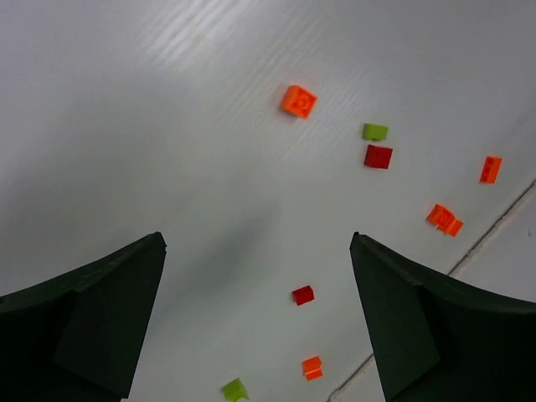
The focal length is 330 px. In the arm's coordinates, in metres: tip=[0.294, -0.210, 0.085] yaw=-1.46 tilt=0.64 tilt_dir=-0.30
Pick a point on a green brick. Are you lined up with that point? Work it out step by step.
Green brick: at (373, 131)
Where the gripper would land, going straight down: (227, 195)
Offset right in the picture ≈ 0.108 m
Offset up in the picture ≈ 0.039 m
Picture right, in the arm's axes = (cos(yaw), sin(yaw)) = (cos(-1.46), sin(-1.46)) = (0.111, -0.994)
Picture up, in the arm's axes = (-sin(yaw), cos(yaw)) = (0.994, 0.111)
Move = offset right × picture right + offset up × picture up = 0.108 × (0.111, -0.994) + 0.039 × (0.994, 0.111) = (0.051, -0.103) m
New position = tip + move = (0.294, -0.210) + (0.051, -0.103) = (0.345, -0.313) m
Length of the move = √(0.051² + (-0.103)²) = 0.115 m
Lined up (within 0.02 m)? 0.115 ≥ 0.02, so no
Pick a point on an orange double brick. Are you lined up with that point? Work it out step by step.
Orange double brick: at (311, 366)
Where the gripper would land, going straight down: (227, 195)
Offset right in the picture ≈ 0.071 m
Offset up in the picture ≈ -0.172 m
Picture right, in the arm's axes = (cos(yaw), sin(yaw)) = (cos(-1.46), sin(-1.46)) = (0.111, -0.994)
Picture up, in the arm's axes = (-sin(yaw), cos(yaw)) = (0.994, 0.111)
Move = offset right × picture right + offset up × picture up = 0.071 × (0.111, -0.994) + (-0.172) × (0.994, 0.111) = (-0.163, -0.090) m
New position = tip + move = (0.294, -0.210) + (-0.163, -0.090) = (0.131, -0.300) m
Length of the move = √((-0.163)² + (-0.090)²) = 0.186 m
Lined up (within 0.02 m)? 0.186 ≥ 0.02, so no
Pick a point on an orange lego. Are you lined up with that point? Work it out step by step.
Orange lego: at (298, 100)
Where the gripper would land, going straight down: (227, 195)
Offset right in the picture ≈ 0.046 m
Offset up in the picture ≈ 0.061 m
Picture right, in the arm's axes = (cos(yaw), sin(yaw)) = (cos(-1.46), sin(-1.46)) = (0.111, -0.994)
Picture up, in the arm's axes = (-sin(yaw), cos(yaw)) = (0.994, 0.111)
Move = offset right × picture right + offset up × picture up = 0.046 × (0.111, -0.994) + 0.061 × (0.994, 0.111) = (0.066, -0.039) m
New position = tip + move = (0.294, -0.210) + (0.066, -0.039) = (0.360, -0.249) m
Length of the move = √(0.066² + (-0.039)²) = 0.077 m
Lined up (within 0.02 m)? 0.077 ≥ 0.02, so no
